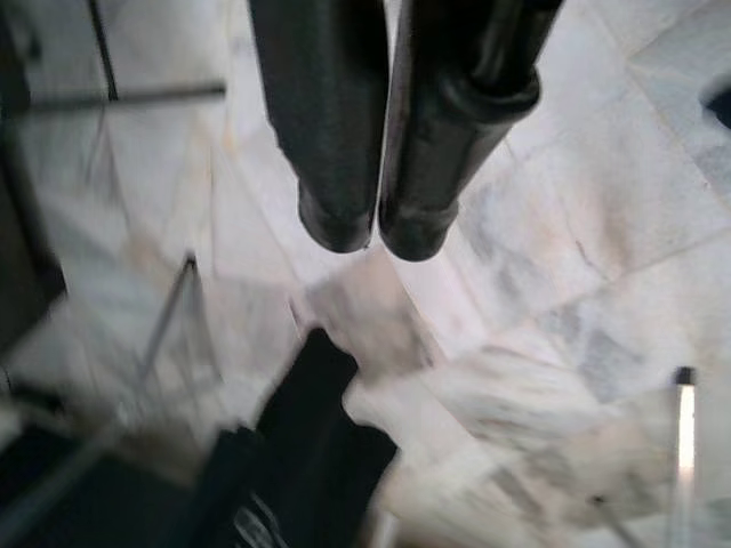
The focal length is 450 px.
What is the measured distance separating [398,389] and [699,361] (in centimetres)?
59.4

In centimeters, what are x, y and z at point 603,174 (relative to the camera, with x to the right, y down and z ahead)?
(36.0, -16.3, 68.6)

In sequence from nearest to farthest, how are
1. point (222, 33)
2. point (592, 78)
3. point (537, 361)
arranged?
point (592, 78) → point (222, 33) → point (537, 361)

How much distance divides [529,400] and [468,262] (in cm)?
35.6

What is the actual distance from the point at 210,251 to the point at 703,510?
1.22 metres

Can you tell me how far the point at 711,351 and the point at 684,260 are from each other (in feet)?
0.64

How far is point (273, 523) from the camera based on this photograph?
0.70 meters

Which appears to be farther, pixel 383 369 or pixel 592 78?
pixel 383 369

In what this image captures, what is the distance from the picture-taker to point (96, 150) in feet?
3.11

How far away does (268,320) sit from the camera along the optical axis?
1070mm

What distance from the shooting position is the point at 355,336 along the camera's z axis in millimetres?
1013

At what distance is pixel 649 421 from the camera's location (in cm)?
90.5

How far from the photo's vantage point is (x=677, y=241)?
0.71 meters

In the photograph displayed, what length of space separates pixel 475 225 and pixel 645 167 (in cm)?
26.5

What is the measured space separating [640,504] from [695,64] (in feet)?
3.07

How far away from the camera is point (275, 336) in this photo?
1094 mm

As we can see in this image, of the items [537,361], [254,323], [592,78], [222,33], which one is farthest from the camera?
[254,323]

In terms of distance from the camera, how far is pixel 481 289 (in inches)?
33.70

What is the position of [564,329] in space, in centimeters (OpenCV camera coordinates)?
(37.1, 9.1, 84.9)

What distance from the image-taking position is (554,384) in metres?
0.92

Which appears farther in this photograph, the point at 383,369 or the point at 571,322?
the point at 383,369

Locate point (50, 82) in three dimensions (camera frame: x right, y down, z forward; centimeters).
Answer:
(-62.9, -39.5, 89.6)

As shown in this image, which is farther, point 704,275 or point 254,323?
point 254,323
